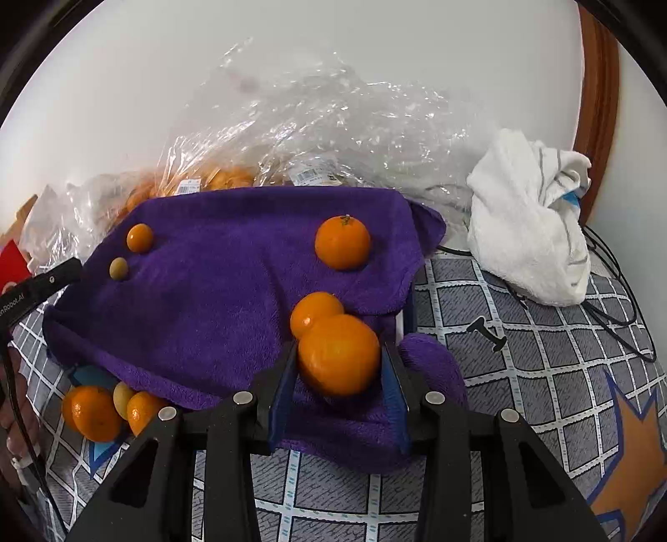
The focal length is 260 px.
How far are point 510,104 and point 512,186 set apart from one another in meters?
0.252

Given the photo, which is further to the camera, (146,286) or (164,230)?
(164,230)

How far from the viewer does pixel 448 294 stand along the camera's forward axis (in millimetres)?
181

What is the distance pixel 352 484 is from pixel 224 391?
0.090 m

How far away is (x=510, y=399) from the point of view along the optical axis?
116 mm

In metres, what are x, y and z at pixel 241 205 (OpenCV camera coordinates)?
(-0.101, -0.083, 0.249)

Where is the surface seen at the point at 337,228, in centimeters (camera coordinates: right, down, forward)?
(-0.1, -4.1, 18.5)

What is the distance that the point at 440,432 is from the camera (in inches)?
2.31

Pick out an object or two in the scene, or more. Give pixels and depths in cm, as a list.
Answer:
- purple towel [216, 299]: 18.4 cm

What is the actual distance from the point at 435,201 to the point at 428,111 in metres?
0.115

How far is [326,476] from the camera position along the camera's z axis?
105 millimetres

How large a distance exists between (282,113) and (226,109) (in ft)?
0.269

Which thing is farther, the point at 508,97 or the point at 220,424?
the point at 508,97

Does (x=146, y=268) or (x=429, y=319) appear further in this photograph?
(x=146, y=268)

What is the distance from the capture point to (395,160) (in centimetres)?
29.0

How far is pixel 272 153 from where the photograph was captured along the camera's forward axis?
301 mm

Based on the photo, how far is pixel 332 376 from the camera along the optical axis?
0.100 m

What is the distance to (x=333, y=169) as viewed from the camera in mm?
260
